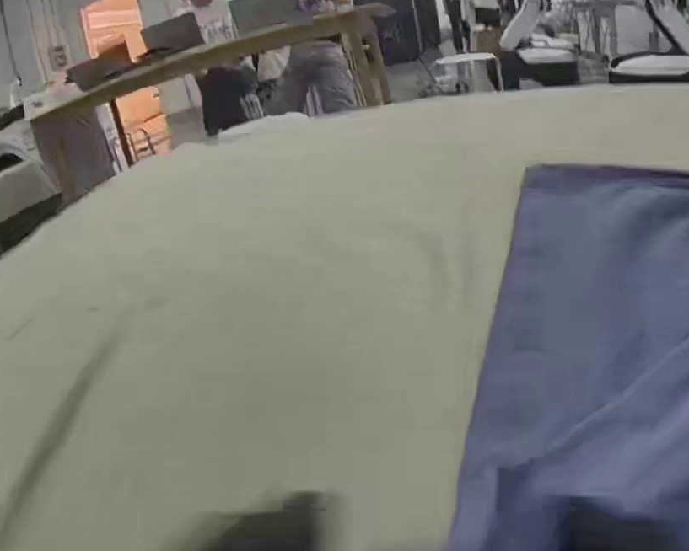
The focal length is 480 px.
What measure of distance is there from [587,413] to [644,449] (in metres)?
0.038

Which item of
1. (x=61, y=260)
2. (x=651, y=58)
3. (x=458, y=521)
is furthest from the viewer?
(x=651, y=58)

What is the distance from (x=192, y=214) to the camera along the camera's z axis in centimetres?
60.9

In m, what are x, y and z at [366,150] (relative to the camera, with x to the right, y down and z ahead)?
(0.029, -0.184, 0.691)

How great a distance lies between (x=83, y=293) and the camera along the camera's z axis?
0.464 meters

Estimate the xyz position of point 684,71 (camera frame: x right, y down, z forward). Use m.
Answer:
(1.918, -1.247, 2.156)

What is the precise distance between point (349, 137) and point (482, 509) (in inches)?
28.25

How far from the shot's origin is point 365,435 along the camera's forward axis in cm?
21.2

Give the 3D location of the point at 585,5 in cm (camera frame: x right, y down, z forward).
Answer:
(178.7, -217.4, 306.2)

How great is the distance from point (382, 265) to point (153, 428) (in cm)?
19.5

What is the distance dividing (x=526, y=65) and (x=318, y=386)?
3589mm

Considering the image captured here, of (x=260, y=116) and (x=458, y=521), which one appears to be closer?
(x=458, y=521)

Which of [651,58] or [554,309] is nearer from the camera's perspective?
[554,309]

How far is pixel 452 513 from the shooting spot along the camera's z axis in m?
0.163

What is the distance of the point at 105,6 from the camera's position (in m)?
6.253

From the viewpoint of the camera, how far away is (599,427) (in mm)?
164

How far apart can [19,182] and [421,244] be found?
6.137ft

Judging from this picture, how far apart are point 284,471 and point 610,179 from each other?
37.0 cm

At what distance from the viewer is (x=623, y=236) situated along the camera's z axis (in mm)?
296

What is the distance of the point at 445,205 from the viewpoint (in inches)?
17.08

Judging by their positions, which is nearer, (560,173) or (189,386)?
(189,386)

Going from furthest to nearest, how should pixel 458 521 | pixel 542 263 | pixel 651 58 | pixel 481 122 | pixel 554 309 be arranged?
pixel 651 58, pixel 481 122, pixel 542 263, pixel 554 309, pixel 458 521

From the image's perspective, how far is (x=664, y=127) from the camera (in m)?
0.541
